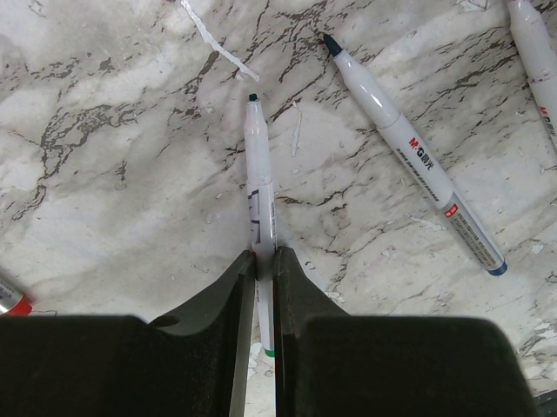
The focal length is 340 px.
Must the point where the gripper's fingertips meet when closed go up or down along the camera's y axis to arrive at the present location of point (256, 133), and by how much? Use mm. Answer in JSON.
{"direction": "up", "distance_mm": 46}

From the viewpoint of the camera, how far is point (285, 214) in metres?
0.141

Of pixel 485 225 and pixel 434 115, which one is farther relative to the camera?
pixel 485 225

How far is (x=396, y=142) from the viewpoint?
119 mm

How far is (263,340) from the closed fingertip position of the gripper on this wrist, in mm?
55

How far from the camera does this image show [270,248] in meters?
0.143

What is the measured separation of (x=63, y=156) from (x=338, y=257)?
0.381 feet

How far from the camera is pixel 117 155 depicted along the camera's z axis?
4.75 inches

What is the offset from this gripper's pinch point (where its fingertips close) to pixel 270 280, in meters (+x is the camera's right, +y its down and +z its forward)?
(0.002, 0.011, 0.002)

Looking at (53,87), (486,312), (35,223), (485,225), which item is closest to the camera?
(53,87)

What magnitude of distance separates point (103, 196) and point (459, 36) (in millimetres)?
137

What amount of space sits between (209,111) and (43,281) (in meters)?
0.107

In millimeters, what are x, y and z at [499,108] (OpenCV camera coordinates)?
(81, -39, 125)

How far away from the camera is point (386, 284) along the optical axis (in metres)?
0.169

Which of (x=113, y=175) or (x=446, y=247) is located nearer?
(x=113, y=175)

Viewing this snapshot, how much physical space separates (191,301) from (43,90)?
0.272 ft

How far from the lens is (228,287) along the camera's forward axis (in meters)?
0.097

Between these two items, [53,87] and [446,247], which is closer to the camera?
[53,87]

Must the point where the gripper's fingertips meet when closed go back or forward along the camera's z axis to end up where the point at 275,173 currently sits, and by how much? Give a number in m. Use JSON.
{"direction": "back", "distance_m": 0.019}

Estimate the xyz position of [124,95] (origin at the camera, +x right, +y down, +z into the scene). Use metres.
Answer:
(-0.051, -0.038, 0.110)

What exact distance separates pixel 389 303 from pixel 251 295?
0.272ft

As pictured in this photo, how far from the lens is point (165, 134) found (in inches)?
4.66

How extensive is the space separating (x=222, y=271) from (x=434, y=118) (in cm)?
10.7

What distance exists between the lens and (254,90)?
11.4cm

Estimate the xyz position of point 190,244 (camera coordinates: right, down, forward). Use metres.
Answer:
(-0.039, 0.013, 0.144)

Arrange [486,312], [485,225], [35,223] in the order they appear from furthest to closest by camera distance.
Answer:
[486,312], [485,225], [35,223]

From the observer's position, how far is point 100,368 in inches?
1.18
